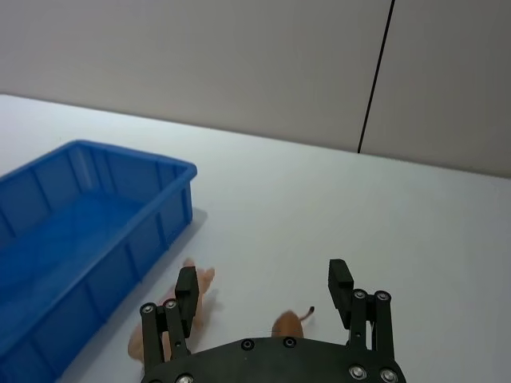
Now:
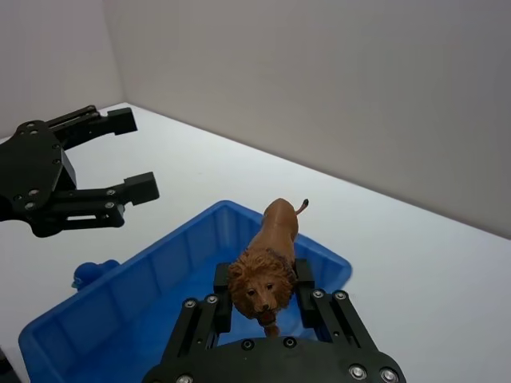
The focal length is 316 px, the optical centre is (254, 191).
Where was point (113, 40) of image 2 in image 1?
out of view
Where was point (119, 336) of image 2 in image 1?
out of view
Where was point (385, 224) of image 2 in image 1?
[240, 153]
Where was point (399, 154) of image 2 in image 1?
[244, 93]
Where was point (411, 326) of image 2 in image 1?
[259, 215]
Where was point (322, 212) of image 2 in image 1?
[186, 153]
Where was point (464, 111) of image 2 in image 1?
[282, 46]
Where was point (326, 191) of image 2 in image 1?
[189, 137]
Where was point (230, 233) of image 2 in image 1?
[89, 173]
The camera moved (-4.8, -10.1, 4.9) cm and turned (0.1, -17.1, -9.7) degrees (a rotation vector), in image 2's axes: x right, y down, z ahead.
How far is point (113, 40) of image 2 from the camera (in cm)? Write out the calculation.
In image 1: out of view, so can't triangulate
Estimated depth ≈ 79.8 cm
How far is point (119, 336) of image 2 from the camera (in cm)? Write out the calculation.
In image 1: out of view, so can't triangulate
Estimated depth ≈ 31.8 cm
